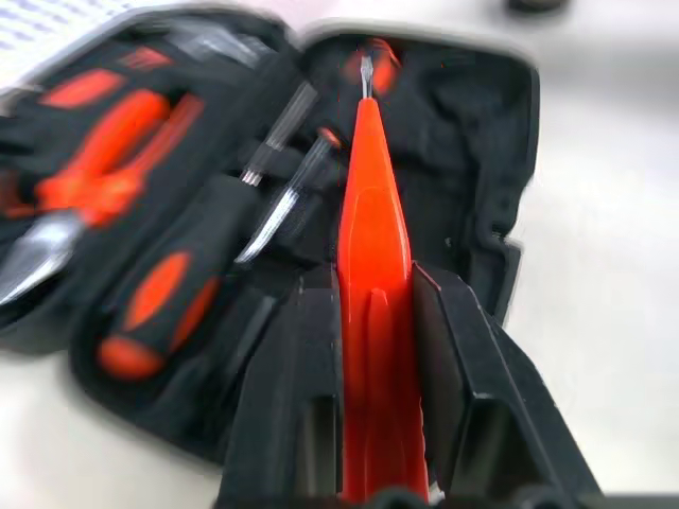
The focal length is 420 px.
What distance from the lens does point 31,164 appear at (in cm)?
20.4

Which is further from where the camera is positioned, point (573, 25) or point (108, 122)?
point (573, 25)

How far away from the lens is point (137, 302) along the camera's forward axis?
16.7cm

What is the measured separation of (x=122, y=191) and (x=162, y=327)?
72 mm

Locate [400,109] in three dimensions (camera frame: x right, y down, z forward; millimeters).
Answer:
(34, -82, 234)

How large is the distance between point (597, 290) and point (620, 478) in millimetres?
84

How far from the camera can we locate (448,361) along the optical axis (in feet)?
0.21

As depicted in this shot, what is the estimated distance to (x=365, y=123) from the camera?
5.16 inches

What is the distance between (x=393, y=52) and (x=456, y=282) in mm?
222

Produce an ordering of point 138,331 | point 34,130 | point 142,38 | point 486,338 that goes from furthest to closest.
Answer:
point 142,38 > point 34,130 > point 138,331 > point 486,338

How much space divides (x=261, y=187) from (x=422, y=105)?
10.3 centimetres

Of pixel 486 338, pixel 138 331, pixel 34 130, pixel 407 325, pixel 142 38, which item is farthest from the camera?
pixel 142 38

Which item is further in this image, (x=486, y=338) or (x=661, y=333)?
(x=661, y=333)

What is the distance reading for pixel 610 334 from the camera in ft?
0.62

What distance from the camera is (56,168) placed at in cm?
20.3

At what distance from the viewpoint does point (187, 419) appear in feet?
0.51

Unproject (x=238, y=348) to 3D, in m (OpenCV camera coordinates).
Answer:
(-0.040, 0.036, 0.166)

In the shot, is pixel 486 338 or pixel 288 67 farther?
pixel 288 67

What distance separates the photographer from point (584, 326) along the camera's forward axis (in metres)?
0.19

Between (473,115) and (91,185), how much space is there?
19.8 centimetres

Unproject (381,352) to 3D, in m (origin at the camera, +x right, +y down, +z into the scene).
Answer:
(0.008, 0.019, 0.085)

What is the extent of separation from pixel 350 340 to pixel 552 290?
0.16 m

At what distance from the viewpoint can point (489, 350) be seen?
2.53 inches
